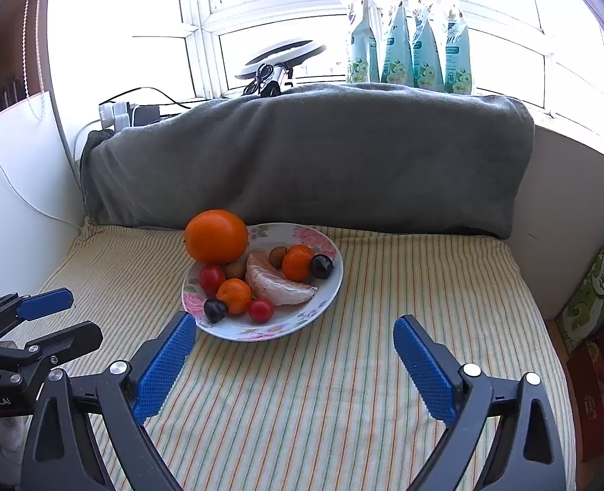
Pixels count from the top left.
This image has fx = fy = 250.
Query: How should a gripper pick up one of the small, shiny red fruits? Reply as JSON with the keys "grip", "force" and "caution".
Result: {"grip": "close the padded jaws on opposite sides of the fruit", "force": "gentle", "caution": "avoid squashing it or knocking the fruit beside it"}
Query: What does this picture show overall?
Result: A plate of assorted fruit sits on a striped cloth in front of a grey fabric-covered bulk by a window, with blue-padded gripper jaws in the foreground.
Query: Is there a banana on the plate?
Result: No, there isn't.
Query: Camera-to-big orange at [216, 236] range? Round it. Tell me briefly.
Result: About 25 centimeters from the camera.
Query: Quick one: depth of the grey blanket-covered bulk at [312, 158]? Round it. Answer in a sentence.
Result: The camera is 29 centimeters from the grey blanket-covered bulk at [312, 158].
